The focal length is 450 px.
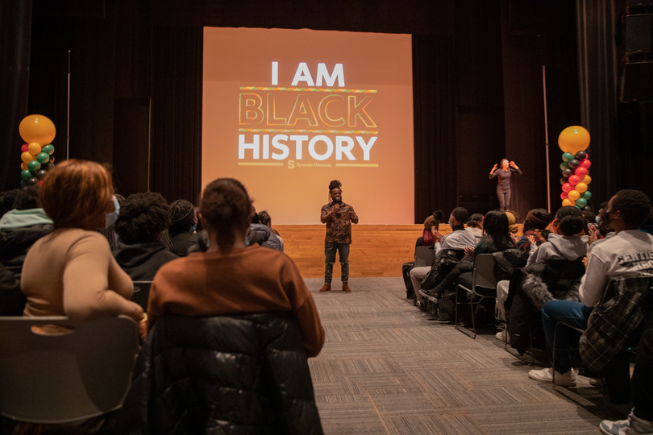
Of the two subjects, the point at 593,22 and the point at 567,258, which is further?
the point at 593,22

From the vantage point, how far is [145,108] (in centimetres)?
925

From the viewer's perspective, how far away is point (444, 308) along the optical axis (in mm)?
4070

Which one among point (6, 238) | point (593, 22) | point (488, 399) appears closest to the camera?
point (6, 238)

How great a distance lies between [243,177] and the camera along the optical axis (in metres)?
8.89

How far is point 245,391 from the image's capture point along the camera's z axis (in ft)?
3.51

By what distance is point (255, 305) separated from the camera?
1085mm

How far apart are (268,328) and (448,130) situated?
9.47m

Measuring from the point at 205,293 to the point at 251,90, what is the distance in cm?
846

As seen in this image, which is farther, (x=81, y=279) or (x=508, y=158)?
(x=508, y=158)

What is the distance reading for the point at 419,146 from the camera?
9680mm

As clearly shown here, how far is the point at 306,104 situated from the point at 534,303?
704 centimetres

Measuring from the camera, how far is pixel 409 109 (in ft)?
31.3

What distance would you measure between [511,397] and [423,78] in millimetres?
8435

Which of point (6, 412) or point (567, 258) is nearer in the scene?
point (6, 412)

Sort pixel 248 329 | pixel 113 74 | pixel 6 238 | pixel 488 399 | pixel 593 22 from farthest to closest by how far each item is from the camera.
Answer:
pixel 113 74 > pixel 593 22 > pixel 488 399 > pixel 6 238 > pixel 248 329

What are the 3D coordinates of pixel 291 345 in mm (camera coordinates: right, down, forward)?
(-86, 314, 1099)

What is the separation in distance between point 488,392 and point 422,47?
8662mm

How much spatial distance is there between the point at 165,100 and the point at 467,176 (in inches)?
262

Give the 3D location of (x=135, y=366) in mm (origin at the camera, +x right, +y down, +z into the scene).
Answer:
(-458, 357, 1081)

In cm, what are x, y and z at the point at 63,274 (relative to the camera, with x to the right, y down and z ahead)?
(-69, 15, 117)

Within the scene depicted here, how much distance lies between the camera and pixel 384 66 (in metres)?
9.46

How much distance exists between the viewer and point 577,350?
2.62m
